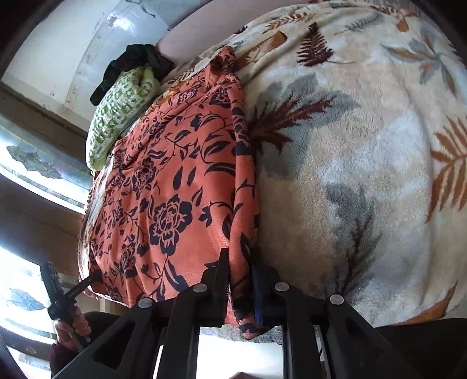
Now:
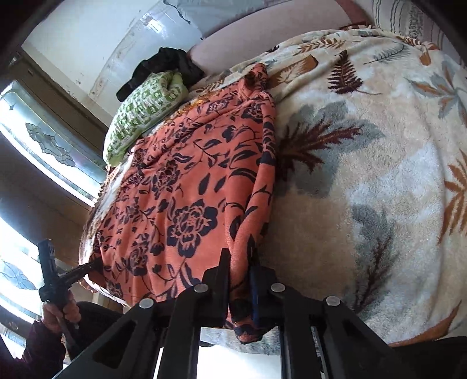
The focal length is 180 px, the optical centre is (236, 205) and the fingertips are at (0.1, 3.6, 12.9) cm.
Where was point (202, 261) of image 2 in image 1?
[183, 257]
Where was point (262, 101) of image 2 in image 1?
[229, 85]
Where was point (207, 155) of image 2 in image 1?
[178, 148]
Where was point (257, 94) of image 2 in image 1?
[224, 77]
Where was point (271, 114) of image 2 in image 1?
[238, 97]
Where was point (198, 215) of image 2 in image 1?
[175, 211]
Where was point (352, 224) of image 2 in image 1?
[327, 205]
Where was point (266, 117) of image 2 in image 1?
[234, 102]
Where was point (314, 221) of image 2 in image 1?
[285, 205]
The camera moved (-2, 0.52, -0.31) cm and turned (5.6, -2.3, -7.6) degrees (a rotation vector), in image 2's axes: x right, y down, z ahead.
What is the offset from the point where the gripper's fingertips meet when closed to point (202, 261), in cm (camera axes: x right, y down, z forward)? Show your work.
In image 1: (183, 257)
Lens distortion: too large to triangulate
Depth by eye ≈ 16.2 cm
Right of the camera ≈ -3.2 cm
Down from the camera ≈ 5.2 cm
Offset = (right, down, depth) − fingertips = (-3.2, 5.2, 16.2) − (0.1, 3.6, 12.9) = (-3.3, 1.6, 3.3) cm
Between the fingers? no
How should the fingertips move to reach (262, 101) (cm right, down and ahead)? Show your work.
In image 1: (229, 85)
Lens distortion: too large to triangulate
Depth by eye ≈ 24.2 cm
Right of the camera ≈ 4.0 cm
Down from the camera ≈ -16.0 cm
Offset = (right, down, depth) − fingertips = (4.0, -16.0, 24.2) − (0.1, 3.6, 12.9) = (3.9, -19.6, 11.3) cm
Between the fingers? no
